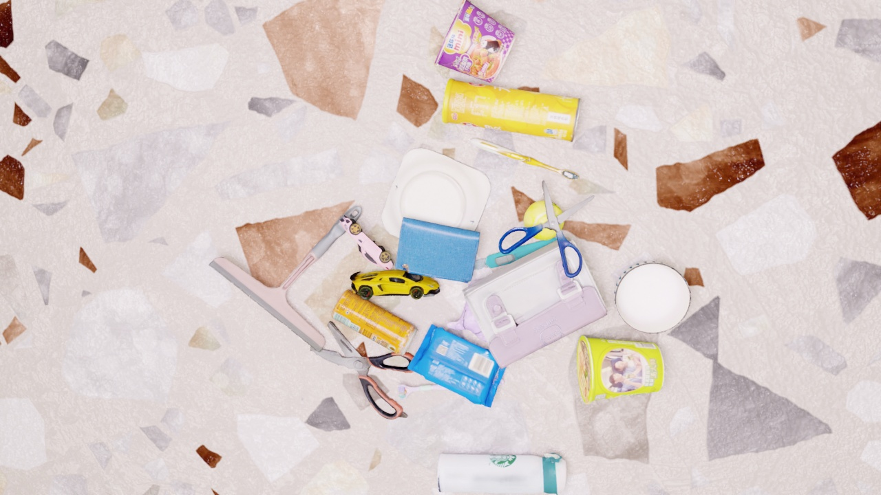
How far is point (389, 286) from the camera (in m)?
1.062
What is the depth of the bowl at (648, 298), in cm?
103.0
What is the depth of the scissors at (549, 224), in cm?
98.3
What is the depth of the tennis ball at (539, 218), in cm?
103.3
